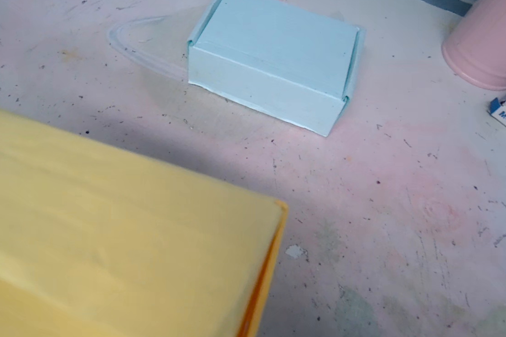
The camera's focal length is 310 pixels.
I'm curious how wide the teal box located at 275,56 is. Just about 15.7 centimeters.
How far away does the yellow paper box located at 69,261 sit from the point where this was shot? That's 7.5 centimeters.
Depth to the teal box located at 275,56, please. Its depth is about 28.8 centimeters.
